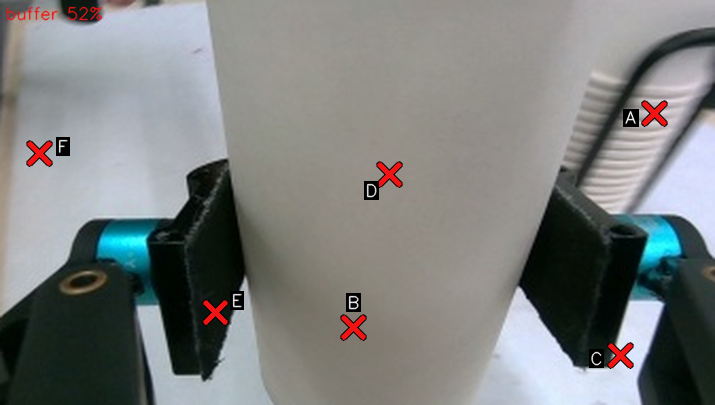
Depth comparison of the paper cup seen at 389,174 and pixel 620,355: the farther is pixel 620,355.
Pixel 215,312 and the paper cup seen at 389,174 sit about 4.3 centimeters from each other.
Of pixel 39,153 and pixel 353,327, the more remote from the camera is pixel 39,153.
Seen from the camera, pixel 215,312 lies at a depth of 8.2 centimeters.
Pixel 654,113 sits 19.4 centimeters from the camera.
